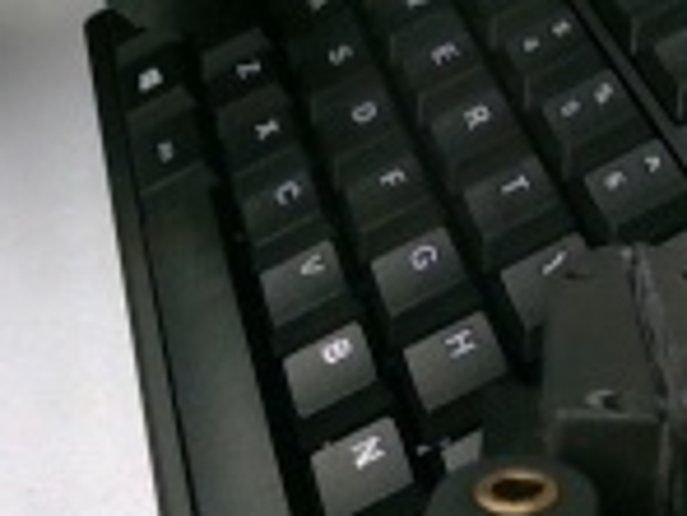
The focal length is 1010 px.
> Tell me which of the surface at [531, 53] and the surface at [443, 369] is more distant from the lens.
The surface at [531, 53]
> Report the depth value at the surface at [304, 262].
7.1 inches
> How far is it from the surface at [160, 350] over to the surface at [457, 206]?
2.3 inches
> Checking: how far is the surface at [160, 350] from my camera right now?
7.5 inches
> The surface at [531, 53] and the surface at [304, 262]: distance?
2.2 inches
